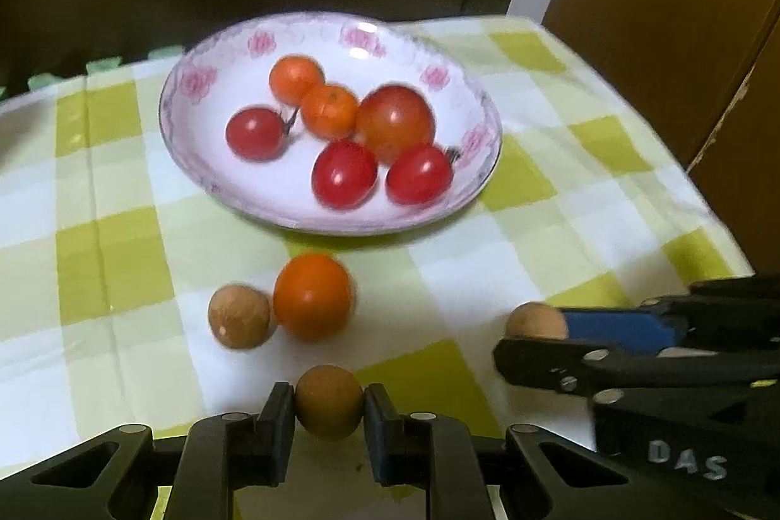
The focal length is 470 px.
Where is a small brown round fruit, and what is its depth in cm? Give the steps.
Position in the image: (329, 397)
Opposite edges: (329, 365), (329, 439)
Size in pixels = 439 - 365 = 74 px
Actual size ≈ 2.4 cm
Depth = focal length * actual size / size in pixels = 470 * 2.4 / 74 = 15.2 cm
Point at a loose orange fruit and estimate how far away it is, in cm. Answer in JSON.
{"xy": [313, 296], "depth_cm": 18.1}
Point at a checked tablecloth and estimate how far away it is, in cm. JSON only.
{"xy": [18, 240], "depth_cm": 20.1}
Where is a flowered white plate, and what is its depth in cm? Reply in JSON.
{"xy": [365, 35], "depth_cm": 27.7}
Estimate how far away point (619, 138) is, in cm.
29.4
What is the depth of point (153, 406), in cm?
17.3
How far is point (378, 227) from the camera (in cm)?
19.1
